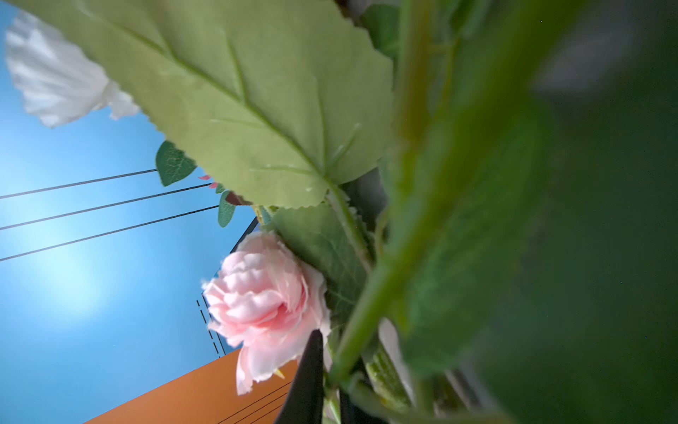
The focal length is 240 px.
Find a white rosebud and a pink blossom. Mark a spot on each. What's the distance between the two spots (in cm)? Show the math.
White rosebud: at (67, 87), depth ≈ 7.8 cm
Pink blossom: at (265, 296), depth ≈ 9.2 cm
Gap in the image plane ≈ 9.3 cm
Depth gap = 9.2 - 7.8 = 1.4 cm
Distance = √(gap in the image plane² + depth gap²) = √(9.3² + 1.4²) = 9.4 cm
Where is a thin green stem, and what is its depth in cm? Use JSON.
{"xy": [335, 195], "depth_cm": 8.7}
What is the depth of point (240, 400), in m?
0.59
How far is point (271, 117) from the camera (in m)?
0.07
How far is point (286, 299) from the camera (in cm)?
9.4
